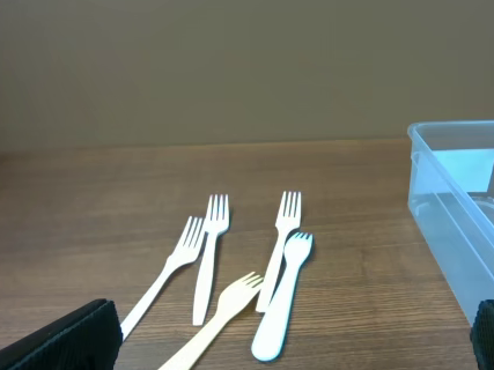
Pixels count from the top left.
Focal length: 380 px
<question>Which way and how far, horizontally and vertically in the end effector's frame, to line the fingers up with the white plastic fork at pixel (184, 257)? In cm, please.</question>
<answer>12 to the left and 16 down</answer>
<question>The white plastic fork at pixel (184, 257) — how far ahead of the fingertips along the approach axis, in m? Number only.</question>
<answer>0.23</answer>
